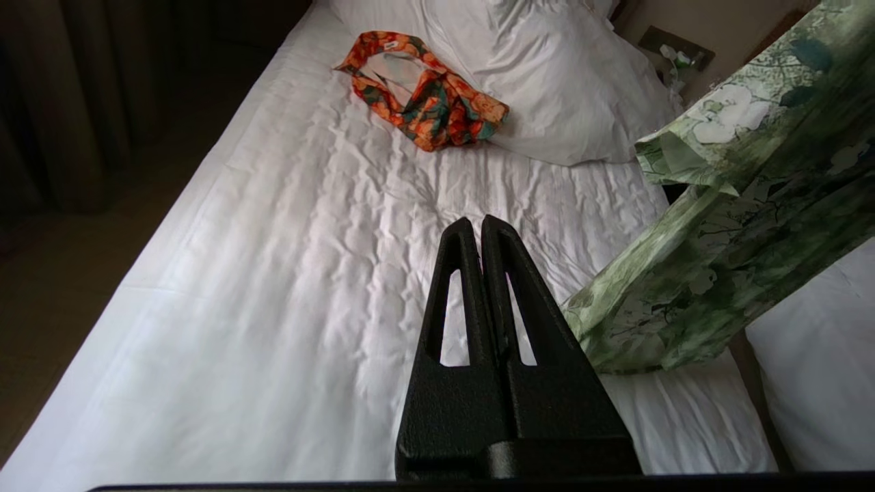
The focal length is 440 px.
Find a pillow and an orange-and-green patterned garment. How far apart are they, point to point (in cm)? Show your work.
Pillow: pixel (547, 75), depth ≈ 110.2 cm
Orange-and-green patterned garment: pixel (427, 91), depth ≈ 104.8 cm
Offset in the image plane ≈ 30.7 cm
Depth offset = 110.2 - 104.8 = 5.4 cm
Total distance = √(offset in the image plane² + depth offset²) = √(30.7² + 5.4²) = 31.2 cm
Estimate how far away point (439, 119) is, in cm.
104.0
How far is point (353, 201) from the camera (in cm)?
88.0
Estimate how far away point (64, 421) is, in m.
0.499
